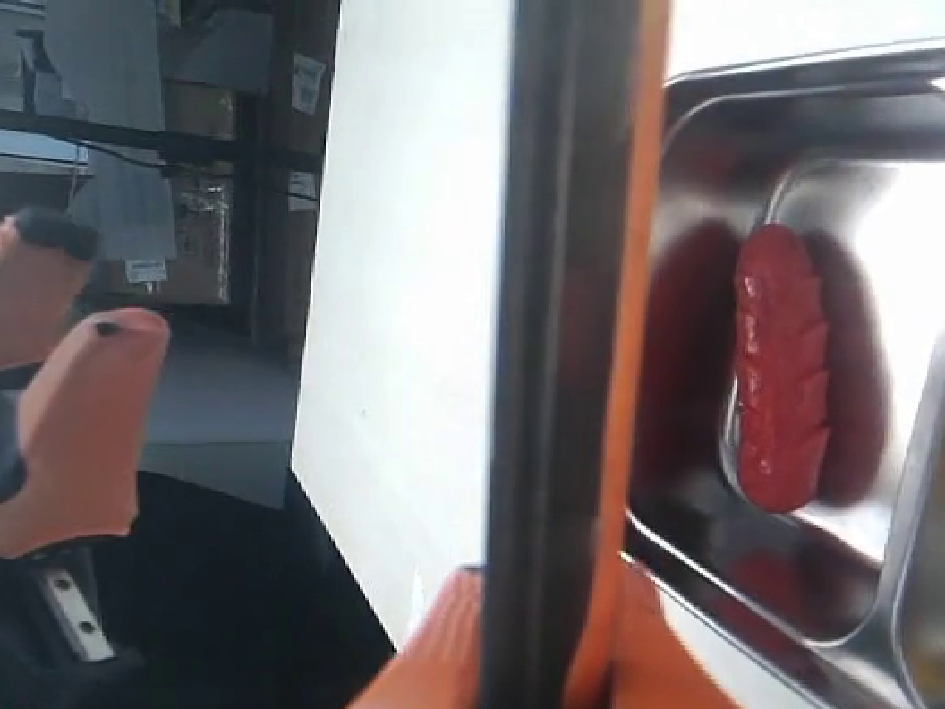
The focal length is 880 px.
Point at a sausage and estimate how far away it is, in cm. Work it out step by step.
Position in the image: (783, 326)
Edge pixels: (781, 226), (781, 512)
Apparent size = 512 - 226 = 286 px
Physical size ≈ 9.4 cm
Depth = focal length · physical size / apparent size = 880 · 9.4 / 286 = 28.9 cm
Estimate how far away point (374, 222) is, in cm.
70.4
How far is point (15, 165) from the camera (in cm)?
242.8
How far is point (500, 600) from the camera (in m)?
0.078
